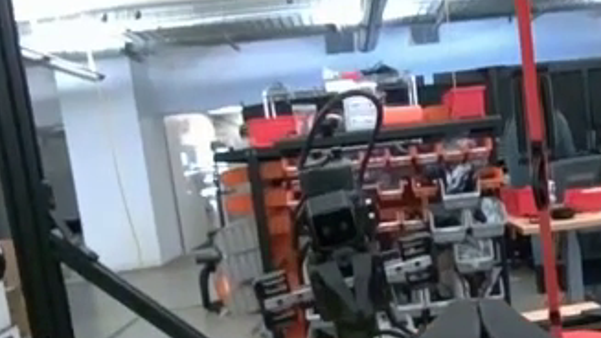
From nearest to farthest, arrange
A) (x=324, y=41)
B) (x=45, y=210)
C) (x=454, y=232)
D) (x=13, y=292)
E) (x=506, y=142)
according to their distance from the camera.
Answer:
1. (x=45, y=210)
2. (x=454, y=232)
3. (x=506, y=142)
4. (x=13, y=292)
5. (x=324, y=41)

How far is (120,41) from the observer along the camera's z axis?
564.9 cm

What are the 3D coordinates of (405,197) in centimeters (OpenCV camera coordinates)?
(41.6, 11.3, 230.6)

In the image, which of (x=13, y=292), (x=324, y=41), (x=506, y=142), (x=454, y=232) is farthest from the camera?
(x=324, y=41)

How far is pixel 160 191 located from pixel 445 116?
3824mm

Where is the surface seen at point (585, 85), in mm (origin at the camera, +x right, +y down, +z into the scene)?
(2223, -668, 4379)

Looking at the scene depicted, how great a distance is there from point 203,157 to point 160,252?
93.6cm

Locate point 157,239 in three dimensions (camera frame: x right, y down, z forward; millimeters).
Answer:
(-1244, 647, 5588)

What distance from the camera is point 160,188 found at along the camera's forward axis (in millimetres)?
5642

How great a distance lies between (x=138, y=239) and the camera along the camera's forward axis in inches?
220.30

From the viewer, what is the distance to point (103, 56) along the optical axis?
5747mm

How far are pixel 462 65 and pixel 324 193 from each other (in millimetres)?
4811

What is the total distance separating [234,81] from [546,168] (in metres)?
5.217

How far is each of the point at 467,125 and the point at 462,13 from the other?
323.9cm

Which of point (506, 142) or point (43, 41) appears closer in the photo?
point (506, 142)

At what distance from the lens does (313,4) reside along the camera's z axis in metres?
5.324

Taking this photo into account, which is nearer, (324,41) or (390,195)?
(390,195)

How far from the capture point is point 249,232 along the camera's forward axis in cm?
273.5

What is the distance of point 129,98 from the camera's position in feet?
18.609

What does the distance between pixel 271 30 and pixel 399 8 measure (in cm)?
114.7

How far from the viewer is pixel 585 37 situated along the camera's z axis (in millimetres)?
4789

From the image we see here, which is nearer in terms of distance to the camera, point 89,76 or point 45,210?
point 45,210

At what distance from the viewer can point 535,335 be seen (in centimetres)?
7.9
